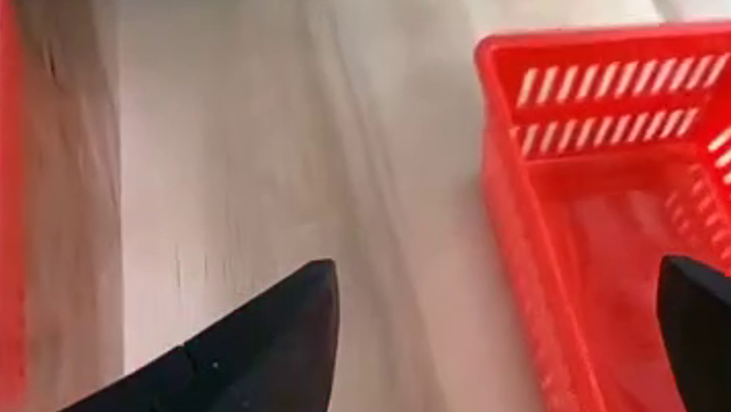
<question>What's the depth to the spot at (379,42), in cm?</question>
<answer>25.8 centimeters</answer>
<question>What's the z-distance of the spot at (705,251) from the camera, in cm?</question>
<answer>22.5 centimeters</answer>
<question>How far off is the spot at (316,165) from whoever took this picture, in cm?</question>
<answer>23.1 centimeters</answer>
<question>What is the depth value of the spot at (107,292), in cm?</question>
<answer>20.6 centimeters</answer>
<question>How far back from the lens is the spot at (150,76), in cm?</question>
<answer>24.2 centimeters</answer>
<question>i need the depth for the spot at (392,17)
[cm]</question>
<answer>26.4 centimeters</answer>
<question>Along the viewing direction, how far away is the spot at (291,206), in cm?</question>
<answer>22.3 centimeters</answer>
